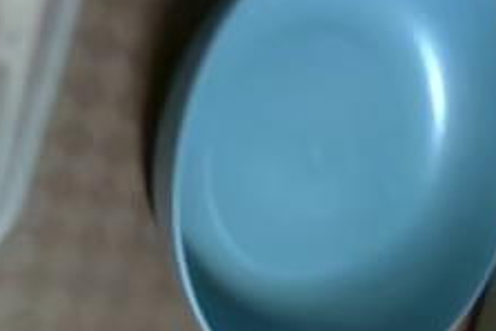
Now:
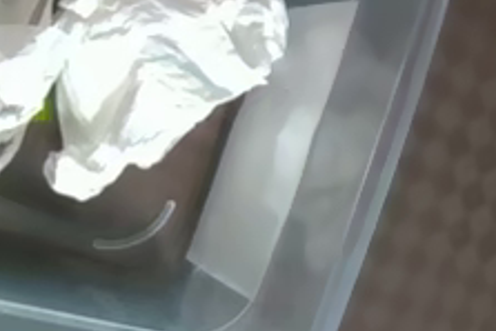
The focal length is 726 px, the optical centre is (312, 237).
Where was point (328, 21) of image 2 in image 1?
out of view
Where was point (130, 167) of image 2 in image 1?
out of view
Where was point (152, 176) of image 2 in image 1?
out of view
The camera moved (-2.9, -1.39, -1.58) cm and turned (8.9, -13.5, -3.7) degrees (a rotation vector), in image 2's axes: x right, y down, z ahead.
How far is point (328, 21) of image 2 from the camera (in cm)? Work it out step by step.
In image 1: out of view, so can't triangulate
Depth: about 21.0 cm
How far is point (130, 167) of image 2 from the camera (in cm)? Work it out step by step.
In image 1: out of view, so can't triangulate
Depth: about 24.4 cm
